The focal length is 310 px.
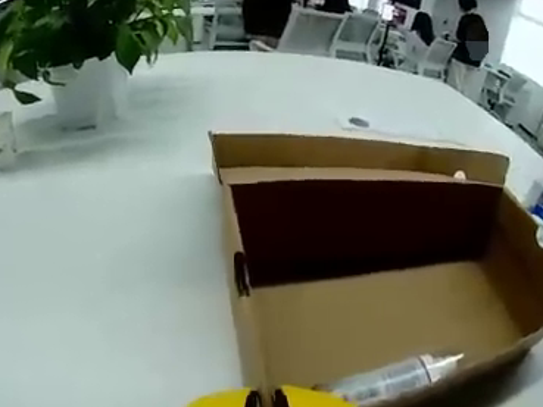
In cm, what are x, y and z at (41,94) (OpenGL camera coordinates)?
(-62.6, 33.2, -65.4)

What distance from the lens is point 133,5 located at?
0.372 m

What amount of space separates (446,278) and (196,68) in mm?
757

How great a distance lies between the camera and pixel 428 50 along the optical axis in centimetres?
254.5

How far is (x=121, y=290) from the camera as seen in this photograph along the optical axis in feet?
0.767

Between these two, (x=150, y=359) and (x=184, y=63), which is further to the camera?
(x=184, y=63)

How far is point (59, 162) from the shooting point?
15.09 inches

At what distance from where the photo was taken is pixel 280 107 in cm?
56.2

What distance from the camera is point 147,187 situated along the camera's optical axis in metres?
0.344

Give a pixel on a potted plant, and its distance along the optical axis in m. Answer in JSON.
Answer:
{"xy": [89, 19], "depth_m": 0.317}

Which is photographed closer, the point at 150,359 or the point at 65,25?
the point at 150,359

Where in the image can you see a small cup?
[5, 138]

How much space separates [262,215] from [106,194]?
21.4 centimetres

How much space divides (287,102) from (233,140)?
283 mm

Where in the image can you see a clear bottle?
(390, 379)

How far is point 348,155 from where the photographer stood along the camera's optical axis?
38.6cm

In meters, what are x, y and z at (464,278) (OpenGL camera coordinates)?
(0.204, -0.071, -0.275)

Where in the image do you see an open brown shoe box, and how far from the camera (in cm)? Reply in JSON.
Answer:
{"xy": [375, 319], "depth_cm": 23.1}

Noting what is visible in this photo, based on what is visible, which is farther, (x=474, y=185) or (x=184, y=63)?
(x=184, y=63)

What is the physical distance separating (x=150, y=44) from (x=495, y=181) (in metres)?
0.494

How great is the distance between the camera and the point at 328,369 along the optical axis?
0.636 feet
